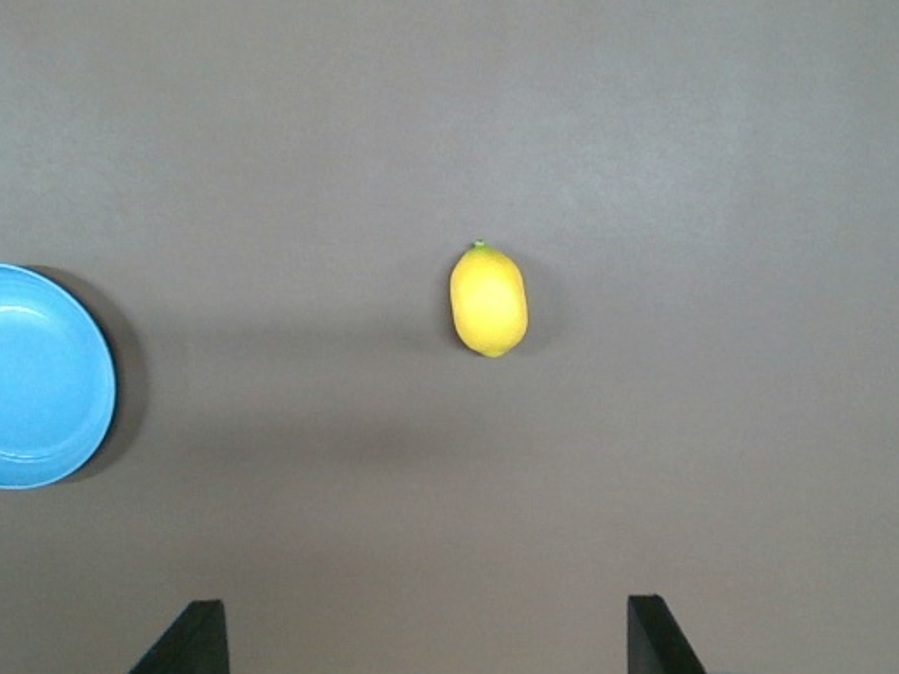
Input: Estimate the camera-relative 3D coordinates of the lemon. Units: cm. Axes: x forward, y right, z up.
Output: (51.5, 1.1, 5.6)
